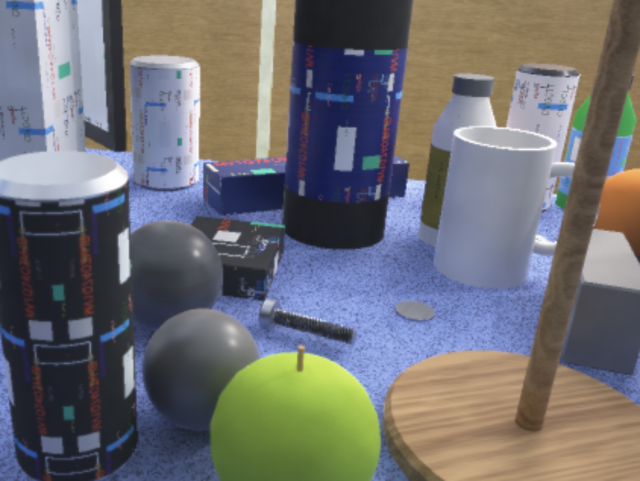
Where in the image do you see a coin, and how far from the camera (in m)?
(414, 311), 0.439 m

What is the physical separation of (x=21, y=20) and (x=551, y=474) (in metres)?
0.33

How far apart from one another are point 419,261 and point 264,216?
0.15m

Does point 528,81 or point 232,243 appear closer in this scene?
point 232,243

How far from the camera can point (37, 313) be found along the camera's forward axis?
0.762 ft

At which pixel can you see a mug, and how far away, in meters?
(495, 205), 0.463 meters

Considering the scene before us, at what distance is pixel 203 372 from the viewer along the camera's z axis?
11.10 inches

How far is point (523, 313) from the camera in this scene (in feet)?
1.49

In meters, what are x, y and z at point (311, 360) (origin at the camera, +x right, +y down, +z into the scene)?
(-0.003, 0.048, 0.263)

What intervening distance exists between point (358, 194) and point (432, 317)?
0.12 m

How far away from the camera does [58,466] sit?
0.26 meters

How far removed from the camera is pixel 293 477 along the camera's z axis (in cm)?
23.3

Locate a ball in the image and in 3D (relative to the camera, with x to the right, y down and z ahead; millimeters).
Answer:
(194,364), at (-54, 54, 282)

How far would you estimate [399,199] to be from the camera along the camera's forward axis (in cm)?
66.2

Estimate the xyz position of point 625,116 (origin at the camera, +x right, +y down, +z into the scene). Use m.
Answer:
(0.276, -0.113, 0.626)

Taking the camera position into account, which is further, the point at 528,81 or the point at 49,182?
the point at 528,81

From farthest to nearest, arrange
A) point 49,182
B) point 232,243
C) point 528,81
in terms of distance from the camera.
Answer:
point 528,81 > point 232,243 > point 49,182

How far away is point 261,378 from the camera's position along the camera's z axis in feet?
0.82

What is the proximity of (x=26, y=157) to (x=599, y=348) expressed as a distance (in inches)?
12.68

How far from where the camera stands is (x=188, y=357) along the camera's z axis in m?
0.28
